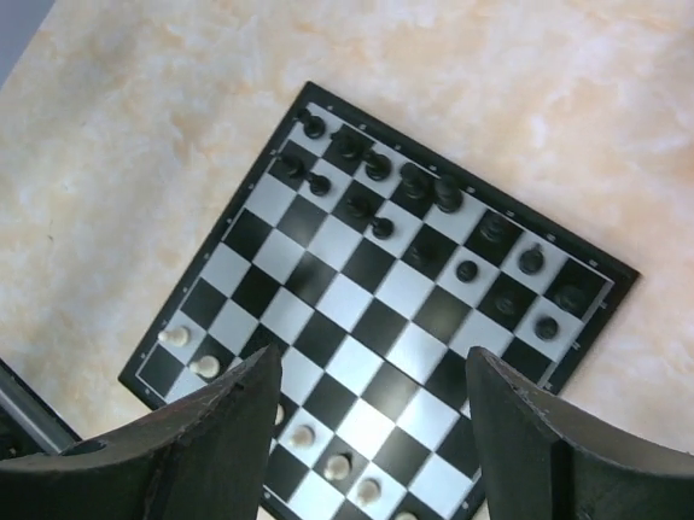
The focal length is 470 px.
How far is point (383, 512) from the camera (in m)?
0.324
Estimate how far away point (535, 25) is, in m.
0.349
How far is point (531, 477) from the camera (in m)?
0.088
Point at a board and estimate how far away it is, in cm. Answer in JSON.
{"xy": [374, 320], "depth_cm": 33.7}
